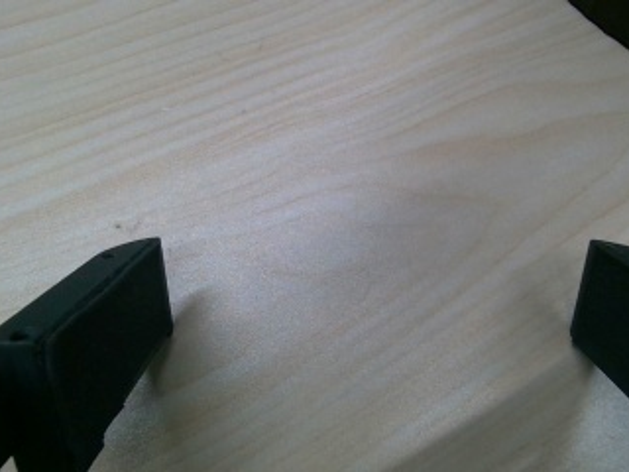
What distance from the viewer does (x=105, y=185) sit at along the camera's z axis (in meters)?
0.116

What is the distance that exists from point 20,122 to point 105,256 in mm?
77

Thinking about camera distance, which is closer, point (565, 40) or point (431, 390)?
point (431, 390)

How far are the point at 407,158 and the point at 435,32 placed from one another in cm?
5.2

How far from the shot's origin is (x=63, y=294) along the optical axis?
66mm

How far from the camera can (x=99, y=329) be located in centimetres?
6.6

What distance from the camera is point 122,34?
0.142m

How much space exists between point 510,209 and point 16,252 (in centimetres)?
12.4

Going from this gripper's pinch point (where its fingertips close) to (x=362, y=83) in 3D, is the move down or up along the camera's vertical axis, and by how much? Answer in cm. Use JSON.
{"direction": "up", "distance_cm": 5.4}

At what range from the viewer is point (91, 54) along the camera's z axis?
138 mm

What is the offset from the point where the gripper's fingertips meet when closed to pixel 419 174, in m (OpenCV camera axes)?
(0.014, -0.024, 0.001)

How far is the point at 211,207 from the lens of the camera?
11.1cm

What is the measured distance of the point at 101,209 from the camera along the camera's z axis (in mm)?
113

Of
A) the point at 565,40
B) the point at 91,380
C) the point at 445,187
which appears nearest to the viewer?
the point at 91,380

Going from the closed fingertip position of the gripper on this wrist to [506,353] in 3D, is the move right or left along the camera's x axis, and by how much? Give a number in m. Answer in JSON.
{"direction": "right", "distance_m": 0.028}

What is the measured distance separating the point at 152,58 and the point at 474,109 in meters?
0.101

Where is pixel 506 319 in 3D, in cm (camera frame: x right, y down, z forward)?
(4.4, 1.9, 9.5)

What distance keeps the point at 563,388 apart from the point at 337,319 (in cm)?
5.1

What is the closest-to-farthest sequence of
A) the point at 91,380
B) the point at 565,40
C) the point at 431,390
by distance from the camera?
the point at 91,380
the point at 431,390
the point at 565,40

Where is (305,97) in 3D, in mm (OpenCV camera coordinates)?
(-2, -41, 127)

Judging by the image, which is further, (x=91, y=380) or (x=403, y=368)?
(x=403, y=368)

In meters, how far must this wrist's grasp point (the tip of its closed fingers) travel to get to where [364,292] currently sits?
0.015

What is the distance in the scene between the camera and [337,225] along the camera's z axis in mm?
108

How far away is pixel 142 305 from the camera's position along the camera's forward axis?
0.077 meters

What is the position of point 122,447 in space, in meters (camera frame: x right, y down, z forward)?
(-0.039, 0.043, 0.087)

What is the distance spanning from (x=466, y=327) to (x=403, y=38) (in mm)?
95

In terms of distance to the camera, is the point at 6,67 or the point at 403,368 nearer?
the point at 403,368
